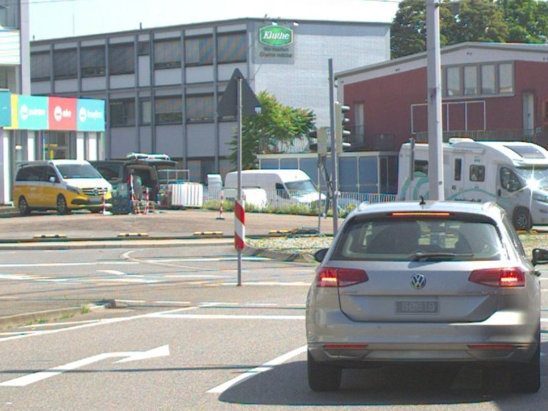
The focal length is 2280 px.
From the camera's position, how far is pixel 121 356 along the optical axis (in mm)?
21547

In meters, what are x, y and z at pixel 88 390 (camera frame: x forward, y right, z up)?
(17.76, -1.44, -1.43)

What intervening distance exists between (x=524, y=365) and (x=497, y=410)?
0.72m

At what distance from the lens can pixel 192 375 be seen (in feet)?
63.1

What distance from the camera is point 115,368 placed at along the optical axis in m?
20.0

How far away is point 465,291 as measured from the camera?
54.6 feet

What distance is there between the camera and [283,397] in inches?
683

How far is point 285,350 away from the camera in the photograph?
73.1 ft

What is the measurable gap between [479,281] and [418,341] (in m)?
0.63

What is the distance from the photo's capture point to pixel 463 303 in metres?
16.8

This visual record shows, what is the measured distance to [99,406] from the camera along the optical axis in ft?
54.8

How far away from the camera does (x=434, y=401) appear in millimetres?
16850

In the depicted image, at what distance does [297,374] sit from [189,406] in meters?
2.92

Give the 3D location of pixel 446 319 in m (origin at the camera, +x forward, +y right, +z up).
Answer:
(16.70, 1.27, -0.83)

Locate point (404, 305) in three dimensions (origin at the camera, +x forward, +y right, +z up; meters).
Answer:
(16.77, 0.96, -0.74)
